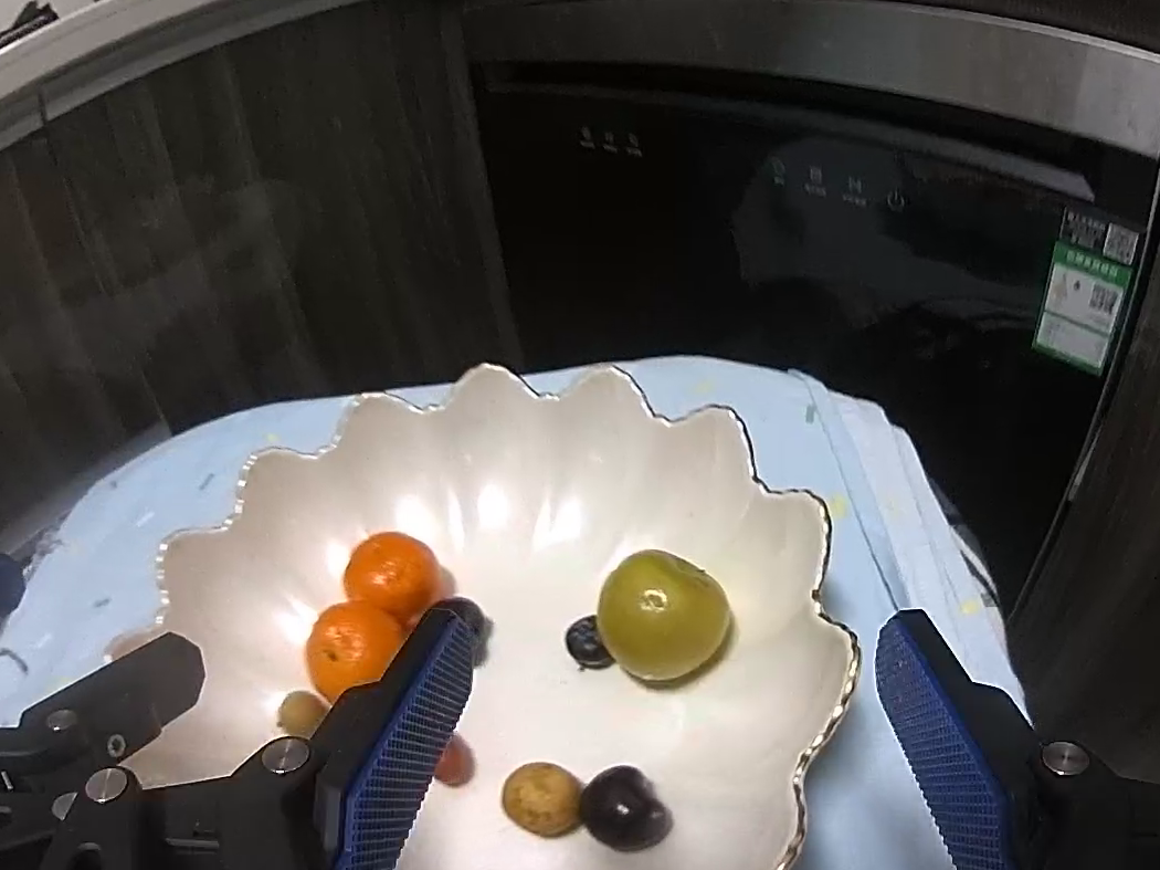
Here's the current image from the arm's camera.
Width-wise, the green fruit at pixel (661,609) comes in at 4.7 cm.
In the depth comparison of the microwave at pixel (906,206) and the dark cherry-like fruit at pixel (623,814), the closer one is the dark cherry-like fruit.
